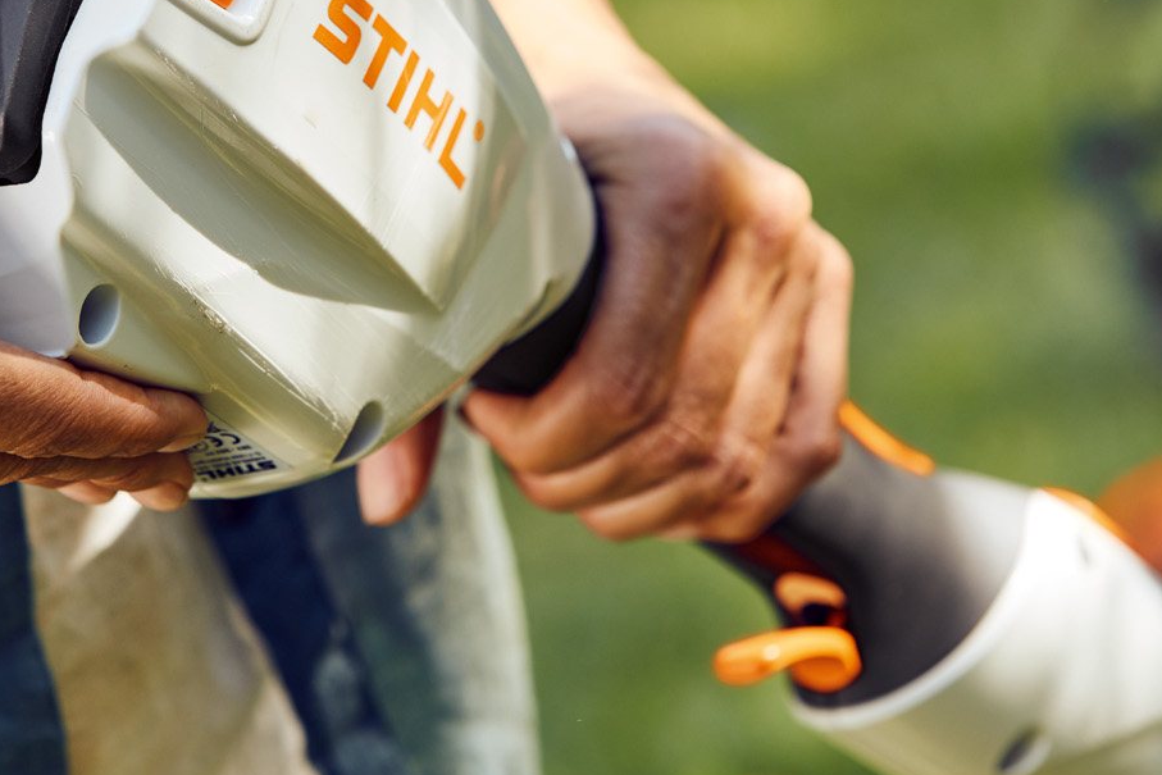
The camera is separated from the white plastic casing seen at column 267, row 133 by 48.5 cm.
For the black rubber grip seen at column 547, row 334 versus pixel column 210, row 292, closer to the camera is pixel column 210, row 292.
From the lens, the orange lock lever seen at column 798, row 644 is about 61.9 cm away.
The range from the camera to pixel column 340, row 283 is 51.4 cm.
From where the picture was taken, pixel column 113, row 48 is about 46.1 cm away.
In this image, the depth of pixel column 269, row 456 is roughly 52.1 cm.
